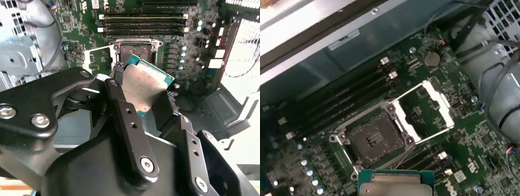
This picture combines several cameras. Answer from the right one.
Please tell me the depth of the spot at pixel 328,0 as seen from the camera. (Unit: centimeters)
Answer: 36.8 cm
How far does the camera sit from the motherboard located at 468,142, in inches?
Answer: 13.3 in
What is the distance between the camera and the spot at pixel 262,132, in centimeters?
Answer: 33.0 cm
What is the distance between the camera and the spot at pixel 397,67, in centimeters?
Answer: 34.4 cm
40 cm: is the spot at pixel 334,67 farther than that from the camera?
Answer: Nope
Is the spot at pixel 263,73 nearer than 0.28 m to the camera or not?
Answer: Yep
